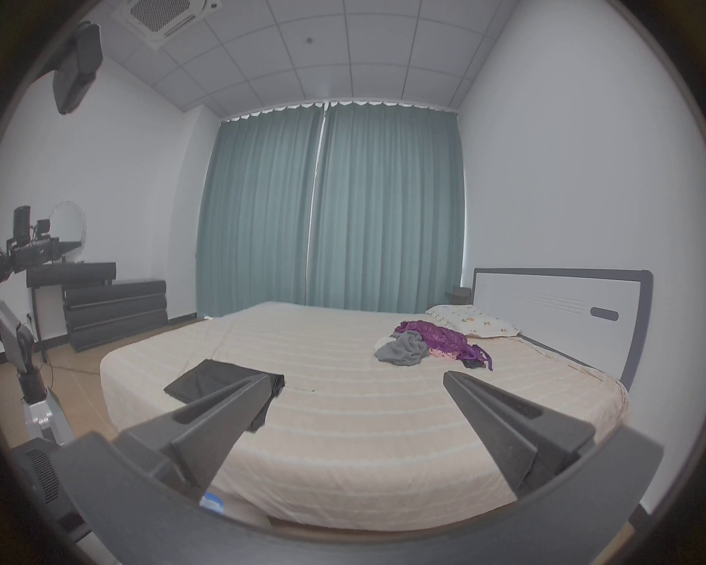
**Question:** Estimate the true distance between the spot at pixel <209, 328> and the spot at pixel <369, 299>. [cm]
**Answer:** 148.2 centimeters

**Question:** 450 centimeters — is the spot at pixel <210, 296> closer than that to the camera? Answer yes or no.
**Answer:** yes

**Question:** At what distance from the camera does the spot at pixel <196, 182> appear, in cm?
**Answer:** 188.7 centimeters

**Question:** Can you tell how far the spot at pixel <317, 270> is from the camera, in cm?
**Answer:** 201.0 centimeters

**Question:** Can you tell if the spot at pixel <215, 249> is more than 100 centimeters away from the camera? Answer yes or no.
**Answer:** yes

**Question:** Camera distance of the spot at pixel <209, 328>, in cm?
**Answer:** 87.0 centimeters

